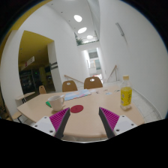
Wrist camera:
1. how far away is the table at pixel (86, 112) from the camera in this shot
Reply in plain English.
It's 0.341 m away.
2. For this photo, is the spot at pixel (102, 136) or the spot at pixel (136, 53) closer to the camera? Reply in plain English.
The spot at pixel (102, 136), by the look of it.
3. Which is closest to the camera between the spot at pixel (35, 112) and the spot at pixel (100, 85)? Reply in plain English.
That would be the spot at pixel (35, 112).
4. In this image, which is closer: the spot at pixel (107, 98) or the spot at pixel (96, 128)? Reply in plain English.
Closer: the spot at pixel (96, 128)
